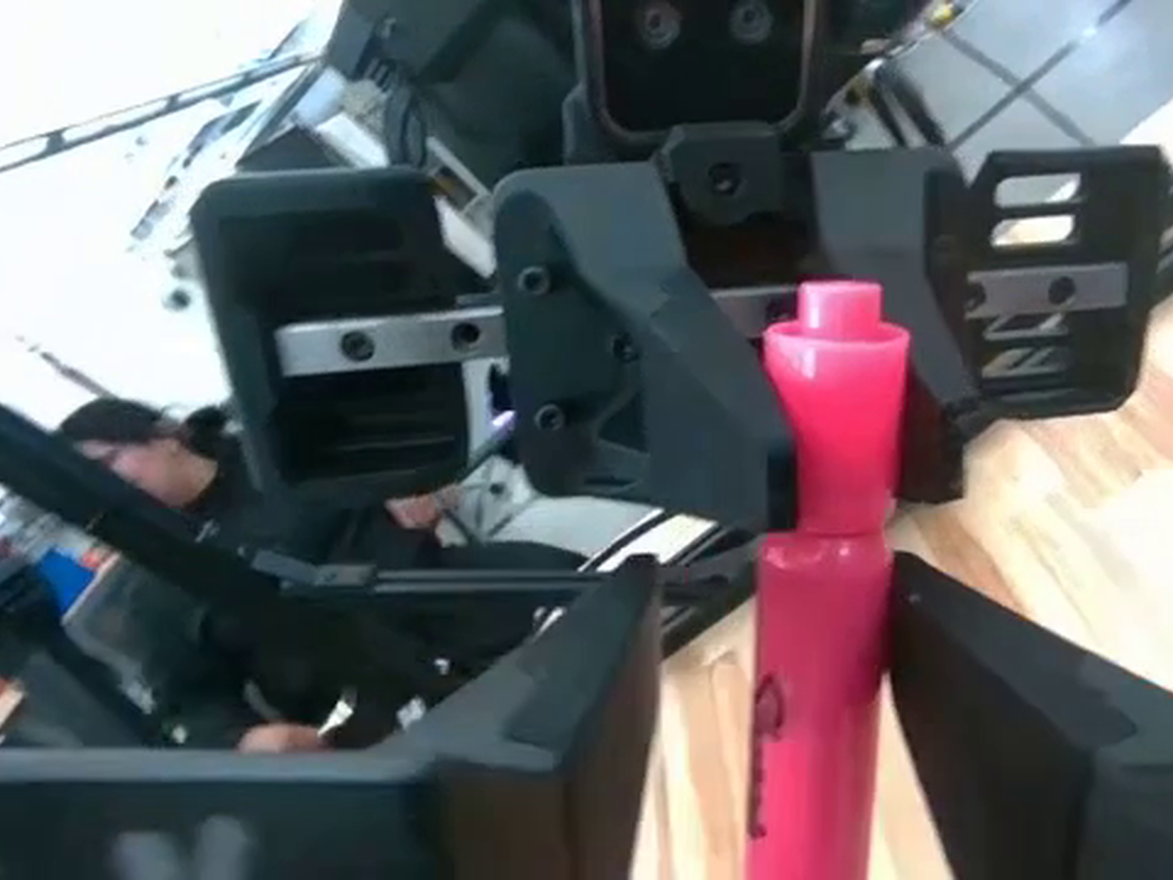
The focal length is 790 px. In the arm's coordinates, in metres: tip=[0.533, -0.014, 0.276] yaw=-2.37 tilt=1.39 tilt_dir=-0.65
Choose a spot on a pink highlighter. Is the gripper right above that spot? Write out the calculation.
Pink highlighter: at (832, 353)
Going straight down, the gripper lands at: (770, 577)
Gap right in the image ≈ 0.026 m
Gap up in the image ≈ -0.005 m (measured in the arm's xy plane; from this camera angle, the point appears above the landing spot)
Image right, in the arm's axes = (cos(yaw), sin(yaw)) = (cos(-2.37), sin(-2.37)) = (-0.717, -0.697)
Image up, in the arm's axes = (-sin(yaw), cos(yaw)) = (0.697, -0.717)
Move = gap right × image right + gap up × image up = 0.026 × (-0.717, -0.697) + (-0.005) × (0.697, -0.717) = (-0.022, -0.015) m
Goal = tip + move = (0.533, -0.014) + (-0.022, -0.015) = (0.511, -0.029) m
Distance to move = √((-0.022)² + (-0.015)²) = 0.027 m
Lined up (within 0.02 m)? 0.027 ≥ 0.02, so no
